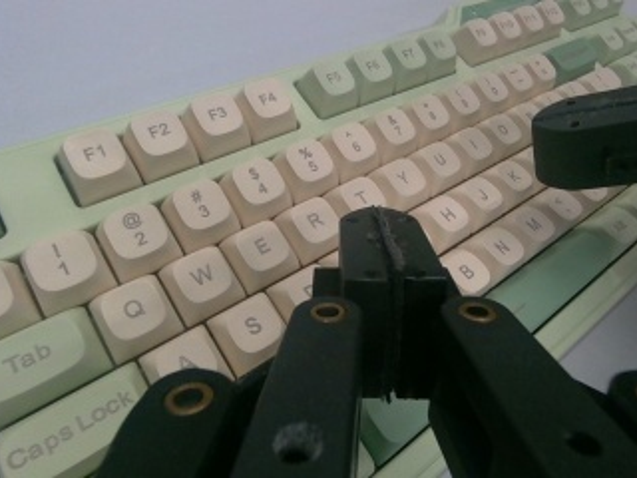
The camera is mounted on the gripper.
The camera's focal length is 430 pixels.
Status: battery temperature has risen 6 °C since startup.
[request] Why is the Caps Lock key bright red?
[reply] It isn't red; it's pale green.
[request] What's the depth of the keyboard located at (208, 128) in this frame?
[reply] ~13.5 centimetres
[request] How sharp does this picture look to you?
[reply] It looks a bit soft and grainy, though many of the larger letters can still be read.
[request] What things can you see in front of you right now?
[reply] I can see a green and cream keyboard on a pale surface, with black gripper parts in front of it.
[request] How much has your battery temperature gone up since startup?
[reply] It has gone up by 6 °C since startup.
